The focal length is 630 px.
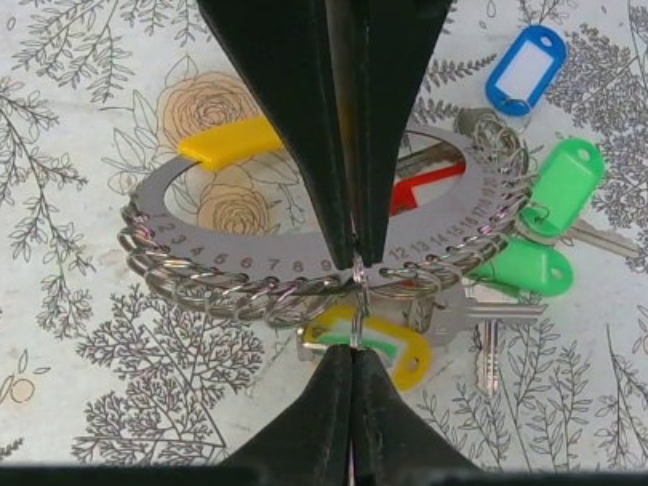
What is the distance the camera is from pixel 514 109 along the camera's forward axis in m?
0.25

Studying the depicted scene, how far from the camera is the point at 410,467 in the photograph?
78 millimetres

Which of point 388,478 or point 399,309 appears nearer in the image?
point 388,478

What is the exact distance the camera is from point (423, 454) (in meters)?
0.08

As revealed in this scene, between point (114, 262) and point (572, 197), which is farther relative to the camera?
point (572, 197)

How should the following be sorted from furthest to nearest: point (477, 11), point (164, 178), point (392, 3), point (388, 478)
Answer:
1. point (477, 11)
2. point (164, 178)
3. point (392, 3)
4. point (388, 478)

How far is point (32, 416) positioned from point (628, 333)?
213 millimetres

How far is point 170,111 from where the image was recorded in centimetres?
24.1

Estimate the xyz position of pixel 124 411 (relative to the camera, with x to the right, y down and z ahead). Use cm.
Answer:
(-6.5, 5.5, 20.5)

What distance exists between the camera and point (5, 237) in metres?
0.22

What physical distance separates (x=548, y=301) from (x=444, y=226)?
0.218 feet

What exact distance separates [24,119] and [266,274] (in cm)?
12.4

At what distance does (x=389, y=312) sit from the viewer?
21.7 cm

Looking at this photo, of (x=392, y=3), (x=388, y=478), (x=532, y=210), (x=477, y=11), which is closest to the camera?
(x=388, y=478)

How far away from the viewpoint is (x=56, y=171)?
0.23 meters

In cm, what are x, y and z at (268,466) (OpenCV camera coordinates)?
(-0.7, 2.8, 7.8)

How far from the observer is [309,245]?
181 millimetres

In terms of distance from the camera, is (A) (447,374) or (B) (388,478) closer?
(B) (388,478)

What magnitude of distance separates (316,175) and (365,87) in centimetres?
2.4

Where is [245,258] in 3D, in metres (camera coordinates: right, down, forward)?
(-0.021, 0.004, 0.174)

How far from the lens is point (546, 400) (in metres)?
0.22

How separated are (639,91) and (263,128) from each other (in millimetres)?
165

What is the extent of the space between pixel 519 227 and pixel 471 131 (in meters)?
0.04
